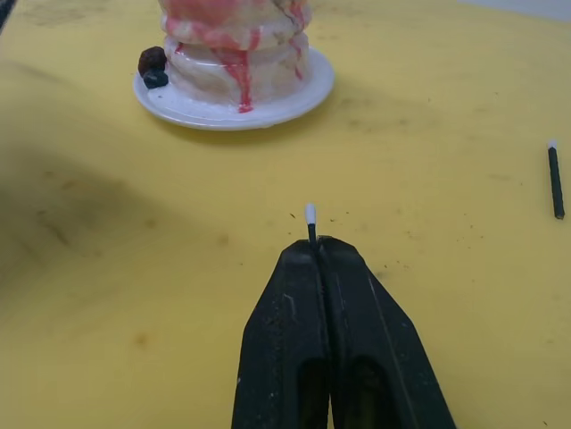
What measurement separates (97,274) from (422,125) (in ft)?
0.618

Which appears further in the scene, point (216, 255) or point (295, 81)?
point (295, 81)

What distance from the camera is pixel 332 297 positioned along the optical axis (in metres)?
0.070

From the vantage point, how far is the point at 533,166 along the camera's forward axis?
185 millimetres

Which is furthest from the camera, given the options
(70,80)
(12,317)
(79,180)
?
(70,80)

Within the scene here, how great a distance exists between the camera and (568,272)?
140 millimetres

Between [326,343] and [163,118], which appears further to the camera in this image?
[163,118]

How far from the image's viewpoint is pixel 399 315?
6.9 centimetres

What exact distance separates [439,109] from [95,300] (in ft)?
0.710

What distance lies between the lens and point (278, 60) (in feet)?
0.589

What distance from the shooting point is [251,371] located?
59 mm

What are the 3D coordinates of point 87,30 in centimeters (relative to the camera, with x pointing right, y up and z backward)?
(-16.7, 15.2, -28.8)

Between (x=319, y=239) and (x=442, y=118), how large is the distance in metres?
0.160

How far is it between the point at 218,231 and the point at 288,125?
86 millimetres

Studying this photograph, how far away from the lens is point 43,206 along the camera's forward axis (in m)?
0.153

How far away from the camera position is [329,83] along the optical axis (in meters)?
0.206

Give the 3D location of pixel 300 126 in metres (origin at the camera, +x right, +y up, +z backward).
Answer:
(0.008, 0.050, -0.204)
